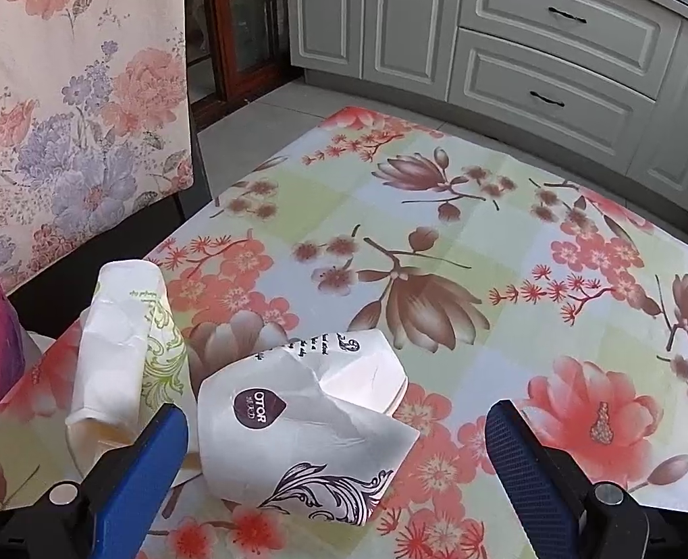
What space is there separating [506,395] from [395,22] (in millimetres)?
1582

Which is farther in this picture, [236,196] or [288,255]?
[236,196]

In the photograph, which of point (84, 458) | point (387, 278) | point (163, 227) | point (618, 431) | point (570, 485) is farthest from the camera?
point (163, 227)

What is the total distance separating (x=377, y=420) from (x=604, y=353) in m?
0.140

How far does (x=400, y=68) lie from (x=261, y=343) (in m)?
1.593

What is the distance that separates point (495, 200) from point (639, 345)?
131 millimetres

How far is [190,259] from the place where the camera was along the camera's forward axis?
22.5 cm

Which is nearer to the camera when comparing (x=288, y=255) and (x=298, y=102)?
(x=288, y=255)

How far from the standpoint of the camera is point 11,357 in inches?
8.37

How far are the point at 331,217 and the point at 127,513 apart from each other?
0.203 m

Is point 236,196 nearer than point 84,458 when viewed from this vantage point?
No

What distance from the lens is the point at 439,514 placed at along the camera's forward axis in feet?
0.454

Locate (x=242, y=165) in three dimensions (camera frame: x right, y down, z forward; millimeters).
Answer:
(-355, -404, 1396)

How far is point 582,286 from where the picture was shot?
0.701 feet

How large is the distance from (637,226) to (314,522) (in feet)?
0.946

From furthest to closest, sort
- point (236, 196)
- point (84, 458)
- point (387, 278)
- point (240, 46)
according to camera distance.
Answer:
1. point (240, 46)
2. point (236, 196)
3. point (387, 278)
4. point (84, 458)

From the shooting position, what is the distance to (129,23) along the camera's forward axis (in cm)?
38.7

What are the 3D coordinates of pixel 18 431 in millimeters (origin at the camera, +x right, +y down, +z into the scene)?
(-164, 74, 152)

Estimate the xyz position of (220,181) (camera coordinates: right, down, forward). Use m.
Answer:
(-0.414, -0.334, 1.337)

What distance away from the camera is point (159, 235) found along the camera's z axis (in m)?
0.625

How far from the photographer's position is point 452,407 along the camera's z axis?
0.169 metres

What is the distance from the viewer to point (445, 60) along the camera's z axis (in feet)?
4.494

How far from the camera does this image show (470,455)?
0.154 meters
